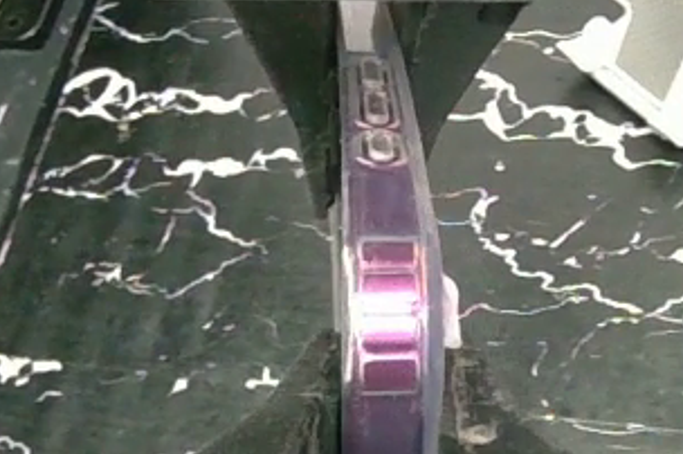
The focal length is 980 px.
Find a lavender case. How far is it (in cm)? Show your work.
Position in the image: (389, 297)
Opposite edges: (344, 356), (443, 354)
Span in pixels = √((443 - 344)² + (356 - 354)²) = 99 px
Real span ≈ 1.1 cm
Distance from the camera = focal length · real span / span in pixels = 980 · 1.1 / 99 = 10.9 cm
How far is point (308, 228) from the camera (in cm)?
39.7
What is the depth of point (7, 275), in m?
0.408
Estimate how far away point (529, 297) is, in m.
0.369
